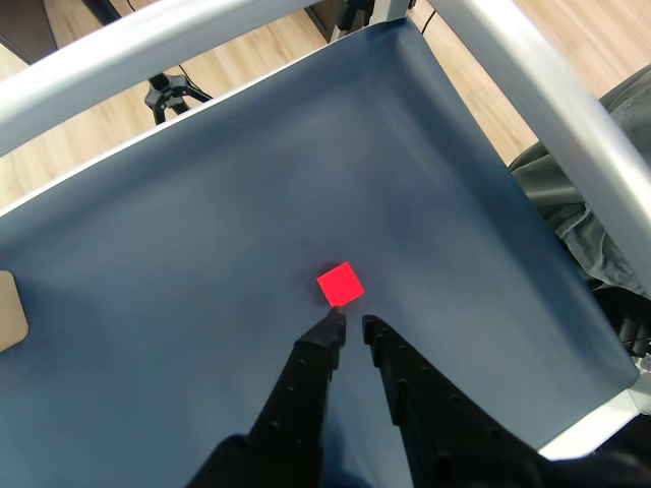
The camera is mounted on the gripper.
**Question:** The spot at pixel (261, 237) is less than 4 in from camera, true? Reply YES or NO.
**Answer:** NO

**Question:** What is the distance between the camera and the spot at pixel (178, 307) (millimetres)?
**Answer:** 169 mm

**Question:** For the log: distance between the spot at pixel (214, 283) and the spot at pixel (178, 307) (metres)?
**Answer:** 0.028 m

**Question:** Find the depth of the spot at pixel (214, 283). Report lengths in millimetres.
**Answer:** 172 mm

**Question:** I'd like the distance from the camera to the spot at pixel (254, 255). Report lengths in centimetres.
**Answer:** 17.5 cm

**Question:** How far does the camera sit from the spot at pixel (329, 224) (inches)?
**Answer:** 7.1 in

